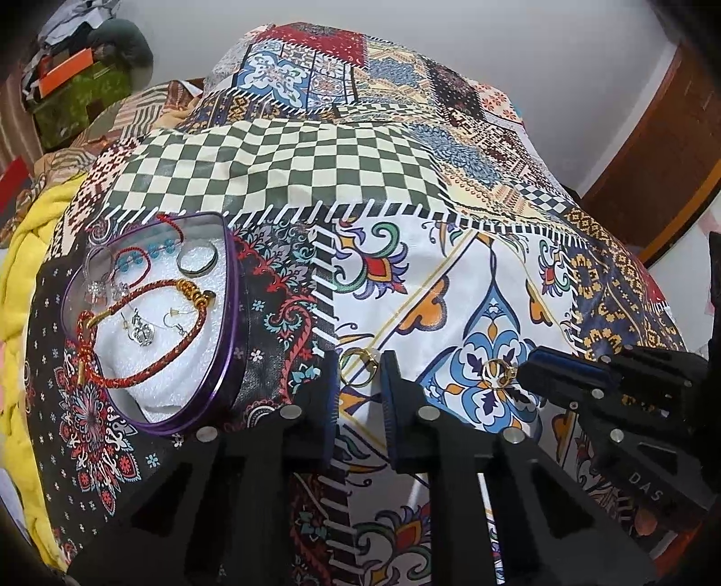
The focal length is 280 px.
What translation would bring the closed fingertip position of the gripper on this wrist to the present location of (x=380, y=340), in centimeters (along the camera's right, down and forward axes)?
(0.9, -1.0, 0.4)

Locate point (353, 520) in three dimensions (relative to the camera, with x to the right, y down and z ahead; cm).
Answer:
(-0.3, 9.5, 8.5)

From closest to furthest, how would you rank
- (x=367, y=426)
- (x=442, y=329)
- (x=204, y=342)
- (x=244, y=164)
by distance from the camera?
(x=204, y=342) → (x=367, y=426) → (x=442, y=329) → (x=244, y=164)

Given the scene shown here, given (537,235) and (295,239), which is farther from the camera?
(537,235)

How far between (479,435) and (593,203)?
93.10 inches

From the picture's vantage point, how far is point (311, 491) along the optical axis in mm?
90

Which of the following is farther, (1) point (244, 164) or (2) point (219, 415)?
(1) point (244, 164)

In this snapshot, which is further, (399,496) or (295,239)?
(295,239)

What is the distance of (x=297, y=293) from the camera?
0.457ft

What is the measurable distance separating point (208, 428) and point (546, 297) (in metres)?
0.21

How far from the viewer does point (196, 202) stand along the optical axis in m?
0.15

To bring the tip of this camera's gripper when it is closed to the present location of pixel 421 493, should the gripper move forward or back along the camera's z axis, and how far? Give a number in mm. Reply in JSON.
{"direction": "back", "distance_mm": 33}

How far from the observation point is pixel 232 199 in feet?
0.51

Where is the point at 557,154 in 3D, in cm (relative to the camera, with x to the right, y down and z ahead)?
(138.1, -95.6, 141.5)

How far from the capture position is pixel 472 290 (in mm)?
151

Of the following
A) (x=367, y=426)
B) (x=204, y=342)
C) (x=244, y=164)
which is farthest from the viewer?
(x=244, y=164)

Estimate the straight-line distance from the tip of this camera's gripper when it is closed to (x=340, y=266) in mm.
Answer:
52

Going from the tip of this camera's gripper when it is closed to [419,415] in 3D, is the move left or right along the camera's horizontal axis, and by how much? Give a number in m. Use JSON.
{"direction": "right", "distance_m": 0.018}

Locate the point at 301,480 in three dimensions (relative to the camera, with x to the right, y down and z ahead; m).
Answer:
(-0.025, 0.078, 0.092)

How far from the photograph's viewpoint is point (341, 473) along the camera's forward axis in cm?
9.6

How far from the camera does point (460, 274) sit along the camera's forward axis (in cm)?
15.1

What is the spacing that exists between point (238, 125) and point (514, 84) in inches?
63.61

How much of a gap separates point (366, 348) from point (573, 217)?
1.012 feet

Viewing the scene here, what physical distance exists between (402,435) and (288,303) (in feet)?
0.28

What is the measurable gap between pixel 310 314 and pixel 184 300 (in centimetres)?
6.1

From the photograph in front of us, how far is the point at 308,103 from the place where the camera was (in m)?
0.37

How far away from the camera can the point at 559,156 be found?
1.43m
